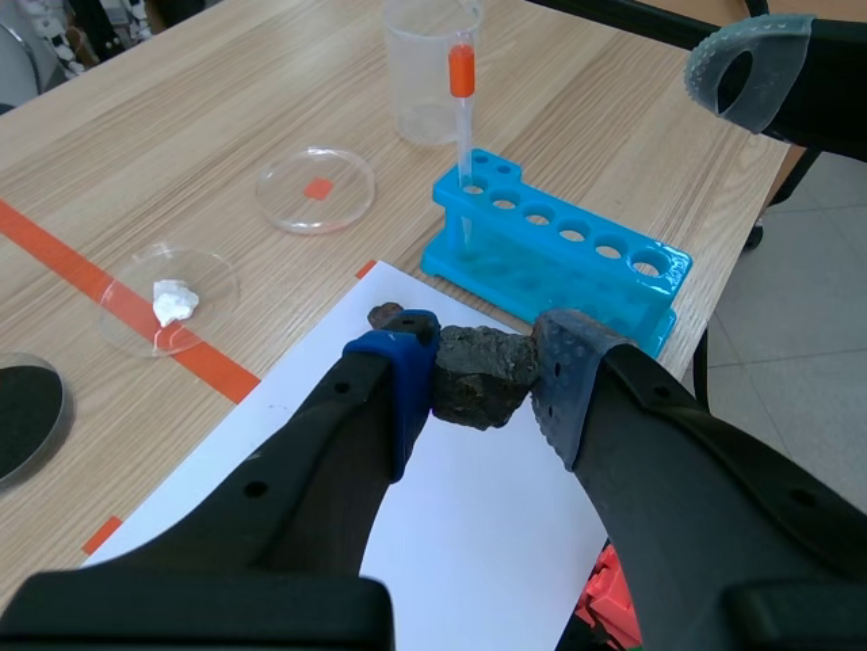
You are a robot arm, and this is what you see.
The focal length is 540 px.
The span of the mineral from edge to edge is 0.025 metres.
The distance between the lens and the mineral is 0.134 metres.
